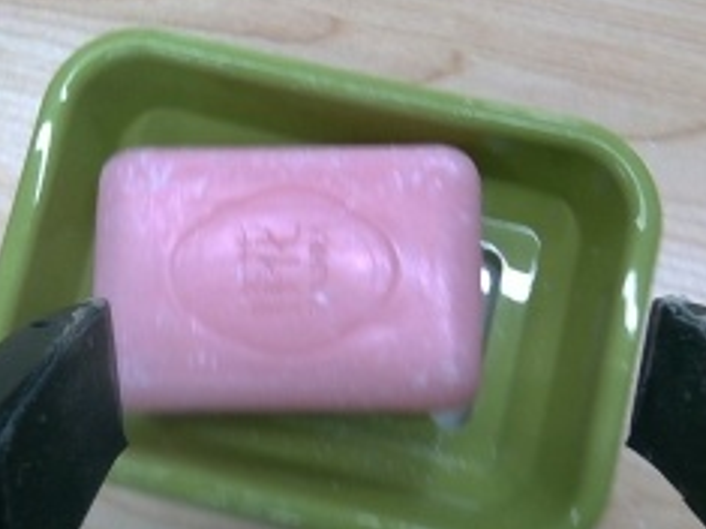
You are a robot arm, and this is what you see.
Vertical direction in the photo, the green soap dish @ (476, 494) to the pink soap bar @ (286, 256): up.
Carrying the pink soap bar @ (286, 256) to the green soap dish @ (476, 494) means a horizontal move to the right in the frame.
